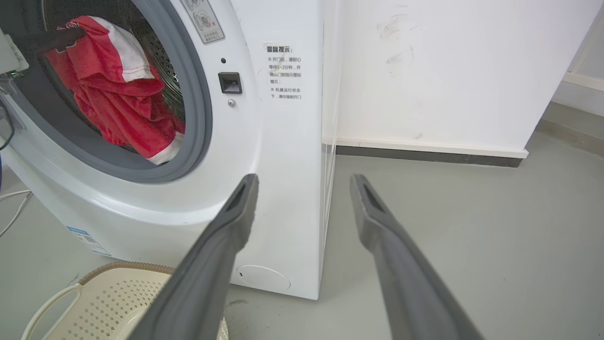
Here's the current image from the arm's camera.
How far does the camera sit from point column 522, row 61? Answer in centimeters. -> 62.6 centimetres
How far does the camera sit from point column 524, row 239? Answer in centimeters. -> 59.7 centimetres
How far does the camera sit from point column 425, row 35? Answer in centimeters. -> 64.9 centimetres
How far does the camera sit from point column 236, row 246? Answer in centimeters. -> 8.3 centimetres
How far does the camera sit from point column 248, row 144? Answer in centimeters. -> 28.8 centimetres
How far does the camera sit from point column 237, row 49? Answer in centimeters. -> 22.3 centimetres
